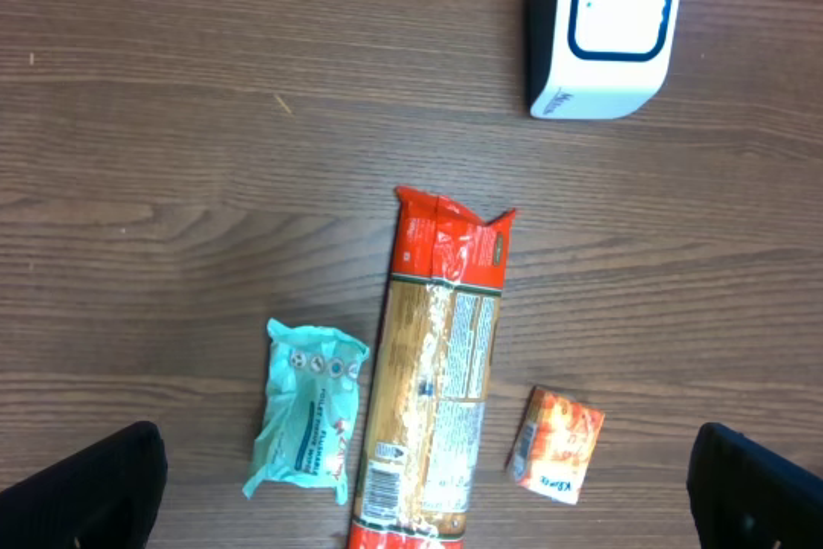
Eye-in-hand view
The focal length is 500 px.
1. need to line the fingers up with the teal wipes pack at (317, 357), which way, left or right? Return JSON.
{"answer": "left"}
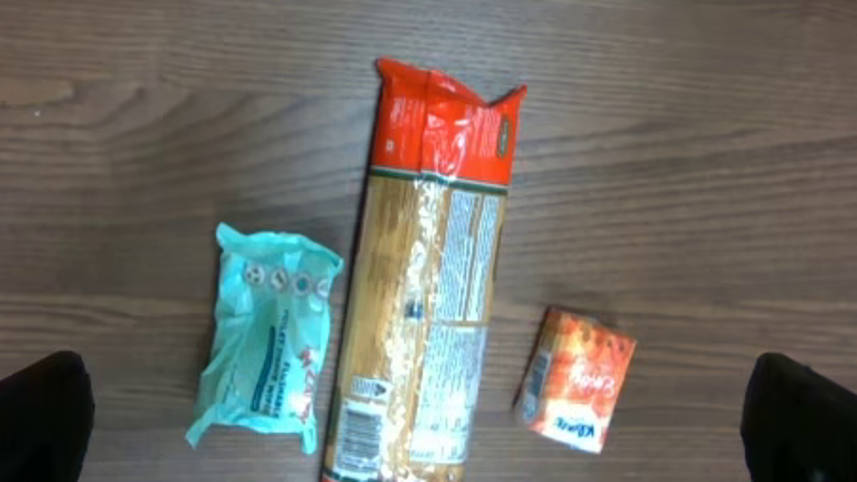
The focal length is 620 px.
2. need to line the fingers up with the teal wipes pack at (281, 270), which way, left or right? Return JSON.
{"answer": "left"}
